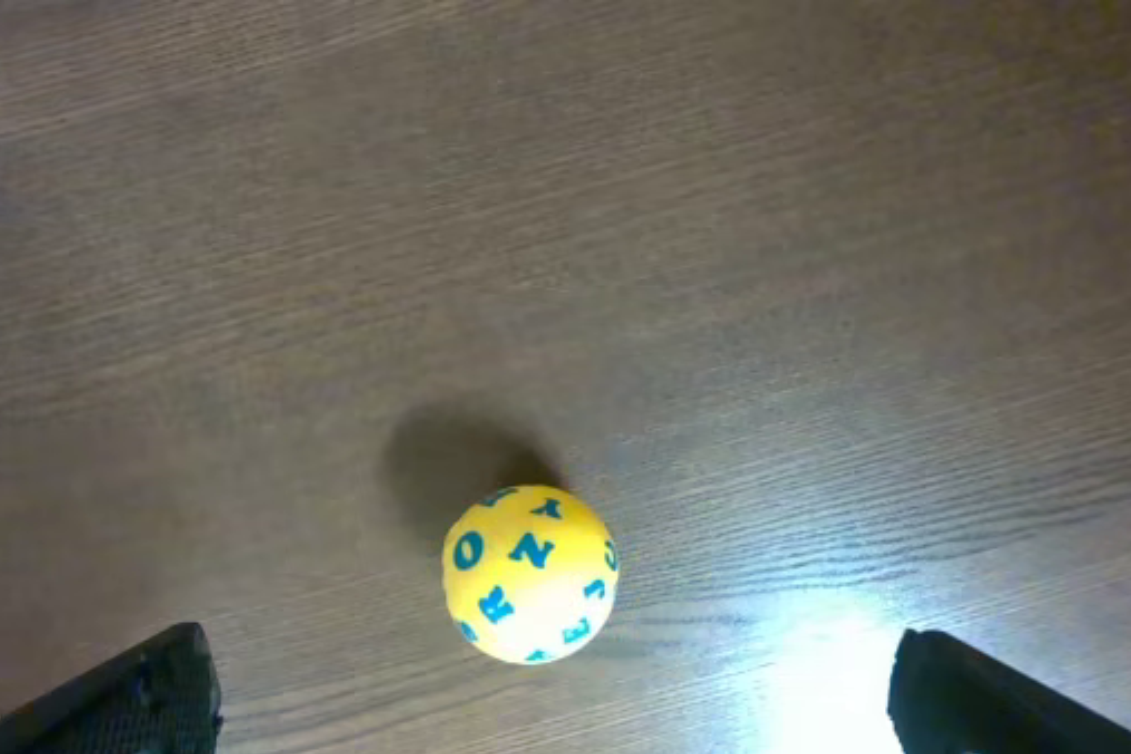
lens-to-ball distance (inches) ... 10
